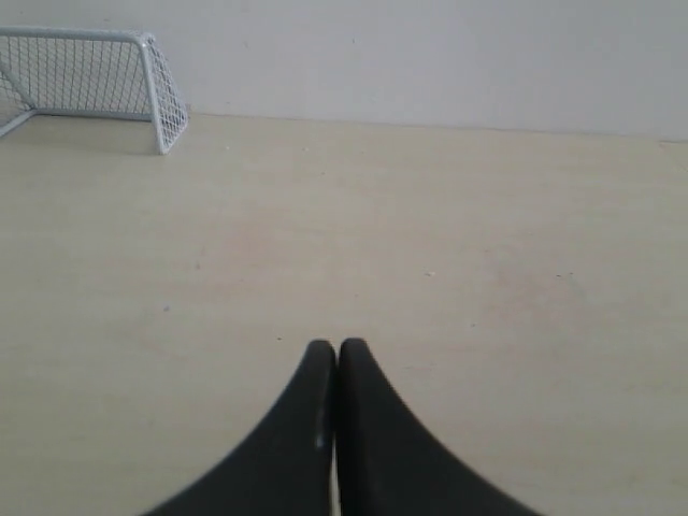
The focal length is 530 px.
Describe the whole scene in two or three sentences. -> A mostly empty, pale tan surface with a few small specks and faint reddish patches stretches back to a plain, light-coloured wall. A small goal with a pale frame and white netting stands at the far left. Two dark gripper fingers point into the view from the bottom edge.
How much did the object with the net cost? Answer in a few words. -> Can't tell from the photo.
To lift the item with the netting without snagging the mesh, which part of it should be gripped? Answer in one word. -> Frame
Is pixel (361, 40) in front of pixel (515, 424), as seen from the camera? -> no
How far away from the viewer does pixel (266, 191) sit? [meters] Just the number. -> 0.528
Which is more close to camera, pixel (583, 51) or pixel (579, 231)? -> pixel (579, 231)
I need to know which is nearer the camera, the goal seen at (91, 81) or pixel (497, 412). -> pixel (497, 412)
